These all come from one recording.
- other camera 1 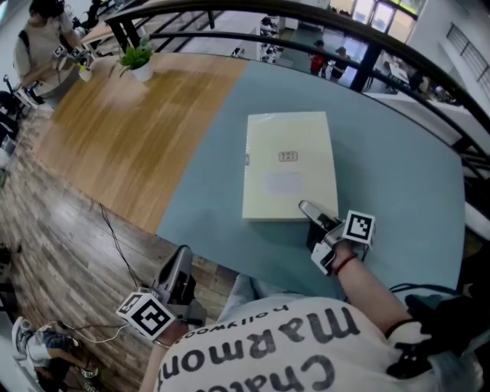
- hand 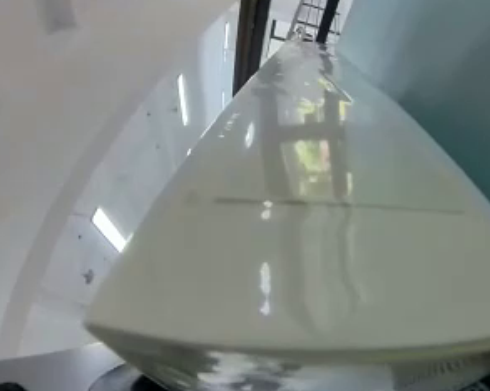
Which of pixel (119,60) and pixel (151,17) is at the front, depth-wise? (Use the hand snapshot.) pixel (119,60)
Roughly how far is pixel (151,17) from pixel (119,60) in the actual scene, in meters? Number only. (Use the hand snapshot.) 1.07
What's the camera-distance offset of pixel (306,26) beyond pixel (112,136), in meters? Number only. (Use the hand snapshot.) 1.63
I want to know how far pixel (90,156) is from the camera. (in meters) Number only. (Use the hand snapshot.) 1.73
